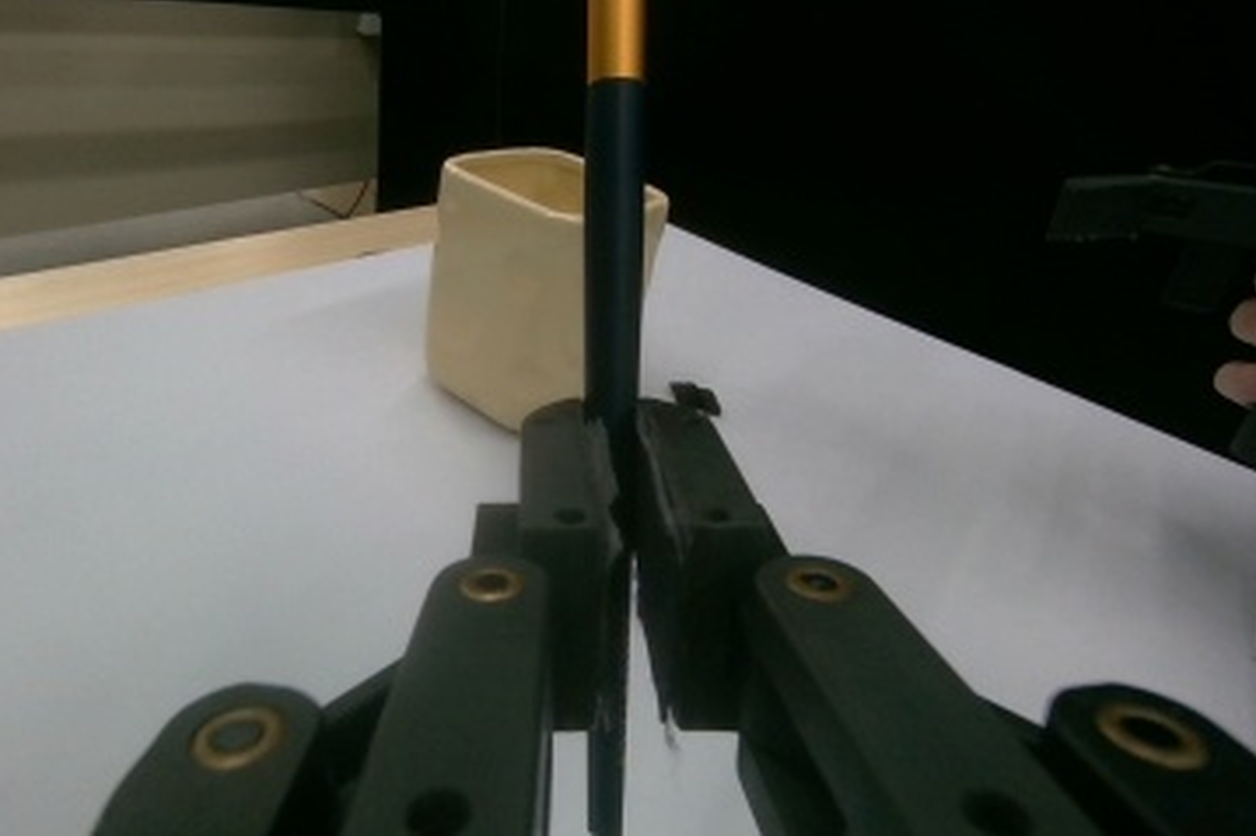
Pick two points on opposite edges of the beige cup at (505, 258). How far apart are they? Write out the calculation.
Real size ≈ 12.9 cm
Opposite edges: (505, 152), (505, 424)
Size in pixels = 424 - 152 = 272 px
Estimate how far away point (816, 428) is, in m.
0.42
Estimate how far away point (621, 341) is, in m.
0.09
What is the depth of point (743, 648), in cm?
7.4
